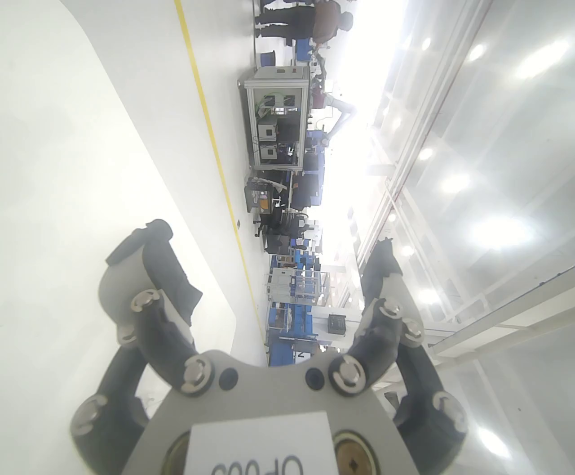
What's the distance to the spot at pixel (x=228, y=269) from the camera position, in m?
About 2.73 metres from the camera.
Could you check which is nearer to the camera, the spot at pixel (x=203, y=60) or the spot at pixel (x=297, y=266)?
The spot at pixel (x=203, y=60) is nearer the lens.
Checking: how far is the spot at pixel (x=298, y=143) from my camera right now, in m?
The spot at pixel (x=298, y=143) sits about 3.18 metres away.
